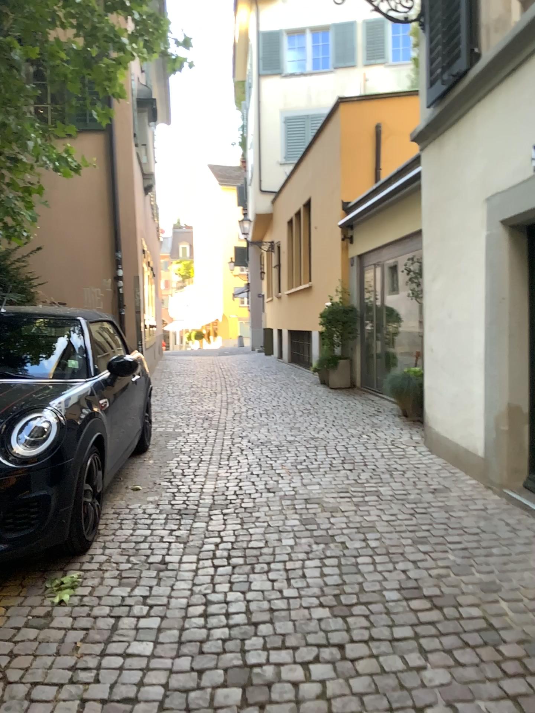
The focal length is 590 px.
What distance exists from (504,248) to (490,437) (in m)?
1.32

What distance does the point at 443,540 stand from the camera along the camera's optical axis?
3.39m

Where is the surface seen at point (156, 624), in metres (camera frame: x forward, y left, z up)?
(2.59, 0.48, -1.21)

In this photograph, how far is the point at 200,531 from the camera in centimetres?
368

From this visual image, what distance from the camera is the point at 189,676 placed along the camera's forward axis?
221 centimetres

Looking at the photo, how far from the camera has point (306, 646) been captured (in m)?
2.37

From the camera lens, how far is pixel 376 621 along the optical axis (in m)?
2.52

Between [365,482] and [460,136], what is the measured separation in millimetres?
2803

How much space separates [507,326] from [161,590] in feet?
9.10

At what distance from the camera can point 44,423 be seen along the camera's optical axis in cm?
304

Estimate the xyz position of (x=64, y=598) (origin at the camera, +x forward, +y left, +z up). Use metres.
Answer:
(2.80, 0.96, -1.19)

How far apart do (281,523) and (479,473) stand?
1.62 meters

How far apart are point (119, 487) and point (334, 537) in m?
1.86

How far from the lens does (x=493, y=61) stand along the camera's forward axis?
384cm

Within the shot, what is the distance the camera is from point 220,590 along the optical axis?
290cm

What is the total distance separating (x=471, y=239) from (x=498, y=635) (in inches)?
115

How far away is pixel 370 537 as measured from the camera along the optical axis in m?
3.48

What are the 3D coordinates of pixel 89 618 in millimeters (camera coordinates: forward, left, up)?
(2633, 790, -1202)
